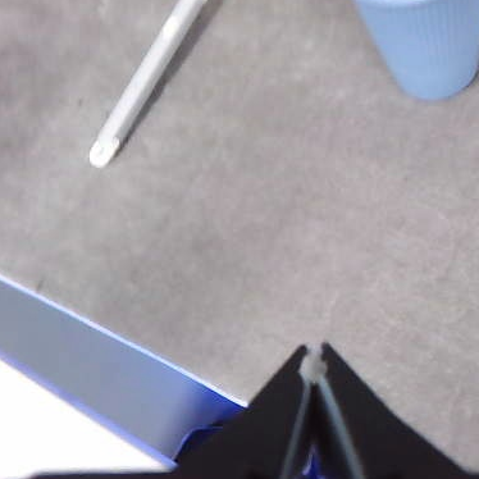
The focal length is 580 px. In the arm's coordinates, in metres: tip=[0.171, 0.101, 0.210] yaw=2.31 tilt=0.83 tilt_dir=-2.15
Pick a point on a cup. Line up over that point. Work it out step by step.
Cup: at (397, 3)
Spot straight below the gripper: (410, 446)
Gap right in the picture: about 0.018 m (measured parallel to the ground, though from here the point appears left of the landing spot)
Gap up in the picture: about 0.196 m
Picture right, in the arm's axes = (cos(yaw), sin(yaw)) = (cos(2.31), sin(2.31)) = (-0.674, 0.739)
Picture up, in the arm's axes = (-sin(yaw), cos(yaw)) = (-0.739, -0.674)
Move = gap right * picture right + gap up * picture up = 0.018 * (-0.674, 0.739) + 0.196 * (-0.739, -0.674) = (-0.157, -0.119) m
Goal = tip + move = (0.171, 0.101) + (-0.157, -0.119) = (0.014, -0.018) m
Length of the move = sqrt((-0.157)^2 + (-0.119)^2) = 0.197 m
Lined up to begin with (within 0.02 m)? 0.197 >= 0.02, so no
